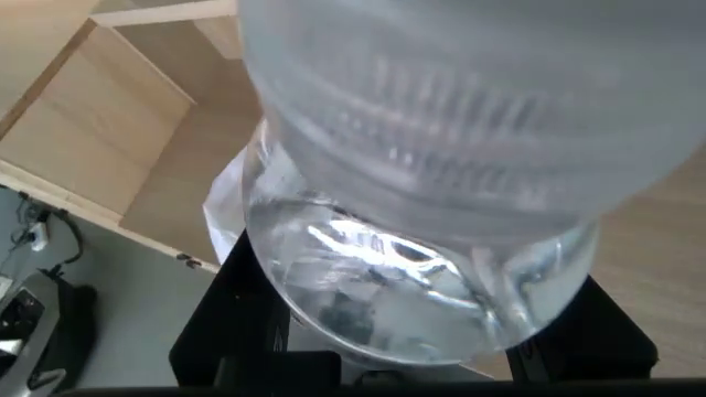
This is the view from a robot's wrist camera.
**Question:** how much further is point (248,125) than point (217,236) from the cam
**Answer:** 4.9 in

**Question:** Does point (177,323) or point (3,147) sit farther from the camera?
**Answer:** point (177,323)

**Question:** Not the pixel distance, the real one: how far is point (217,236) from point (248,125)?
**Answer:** 9.2 in

